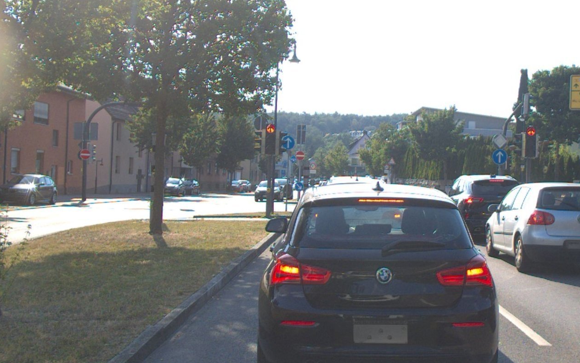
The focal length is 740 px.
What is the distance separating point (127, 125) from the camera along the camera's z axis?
65916 millimetres

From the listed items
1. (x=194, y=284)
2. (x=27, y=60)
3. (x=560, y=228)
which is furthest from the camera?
(x=560, y=228)

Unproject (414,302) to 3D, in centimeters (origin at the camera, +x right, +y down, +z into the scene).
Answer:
(82, 76, 482)

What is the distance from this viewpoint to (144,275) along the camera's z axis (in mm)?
10582

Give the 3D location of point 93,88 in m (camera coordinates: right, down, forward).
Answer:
(-4.23, -1.92, 16.42)

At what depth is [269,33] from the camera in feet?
55.0

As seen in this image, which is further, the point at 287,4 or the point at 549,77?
the point at 549,77

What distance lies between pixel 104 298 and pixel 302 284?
430cm

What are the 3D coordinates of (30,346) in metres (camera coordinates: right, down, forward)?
(-2.09, 1.26, 6.18)

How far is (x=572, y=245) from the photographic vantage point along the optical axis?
11633 millimetres

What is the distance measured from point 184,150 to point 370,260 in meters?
74.2

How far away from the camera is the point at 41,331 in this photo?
6690mm

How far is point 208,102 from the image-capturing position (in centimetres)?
1607

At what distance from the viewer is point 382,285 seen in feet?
15.8

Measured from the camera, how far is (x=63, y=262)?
12186 mm

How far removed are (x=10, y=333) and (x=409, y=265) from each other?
3.74 meters

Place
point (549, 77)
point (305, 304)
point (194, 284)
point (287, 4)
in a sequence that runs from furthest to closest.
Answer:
point (549, 77) → point (287, 4) → point (194, 284) → point (305, 304)

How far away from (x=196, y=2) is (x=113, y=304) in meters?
11.5

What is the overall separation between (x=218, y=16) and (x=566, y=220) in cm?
848

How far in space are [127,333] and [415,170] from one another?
228 ft

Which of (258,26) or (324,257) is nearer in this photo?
(324,257)

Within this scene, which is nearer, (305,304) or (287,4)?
(305,304)

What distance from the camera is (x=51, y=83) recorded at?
306 inches
